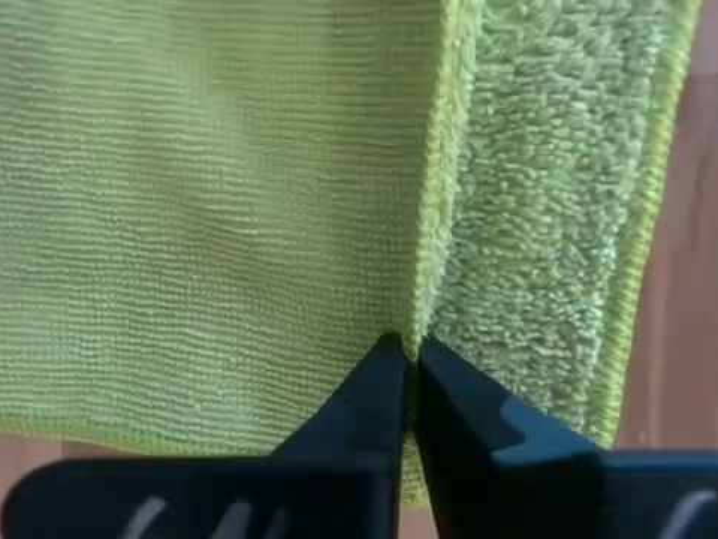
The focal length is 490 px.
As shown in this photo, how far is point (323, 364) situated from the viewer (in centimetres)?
11.6

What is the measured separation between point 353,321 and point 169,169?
0.189 feet

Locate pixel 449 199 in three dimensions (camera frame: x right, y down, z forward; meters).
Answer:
(0.019, -0.015, 0.103)

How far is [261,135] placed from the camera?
0.113 metres

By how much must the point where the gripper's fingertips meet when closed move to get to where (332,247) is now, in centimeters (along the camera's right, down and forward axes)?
(-1.8, -2.4, 0.3)

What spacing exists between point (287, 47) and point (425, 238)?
2.11 inches

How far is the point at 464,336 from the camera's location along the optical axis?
10.5 cm

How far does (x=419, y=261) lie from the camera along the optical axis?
4.12 inches

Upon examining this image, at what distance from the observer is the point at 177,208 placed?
0.389 feet

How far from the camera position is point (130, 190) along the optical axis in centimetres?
12.1

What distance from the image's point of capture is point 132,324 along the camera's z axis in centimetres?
12.5

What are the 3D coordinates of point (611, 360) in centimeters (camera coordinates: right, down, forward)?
(5.3, 1.9, 10.1)

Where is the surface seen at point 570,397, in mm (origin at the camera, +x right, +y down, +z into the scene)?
(45, 27, 102)

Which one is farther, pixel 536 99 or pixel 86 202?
pixel 86 202

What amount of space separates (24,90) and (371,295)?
0.338ft

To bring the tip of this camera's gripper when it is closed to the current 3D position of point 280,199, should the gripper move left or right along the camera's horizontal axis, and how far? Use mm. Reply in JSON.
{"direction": "left", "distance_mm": 30}

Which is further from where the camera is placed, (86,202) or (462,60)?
(86,202)

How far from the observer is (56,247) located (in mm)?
126

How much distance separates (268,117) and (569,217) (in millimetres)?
70

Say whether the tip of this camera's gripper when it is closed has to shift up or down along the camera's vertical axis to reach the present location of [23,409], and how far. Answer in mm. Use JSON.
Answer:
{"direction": "down", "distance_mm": 20}

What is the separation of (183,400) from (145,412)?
11 millimetres

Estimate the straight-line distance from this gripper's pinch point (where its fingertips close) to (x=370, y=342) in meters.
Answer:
0.010

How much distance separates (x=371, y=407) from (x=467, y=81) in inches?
2.73

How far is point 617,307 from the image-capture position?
99 mm
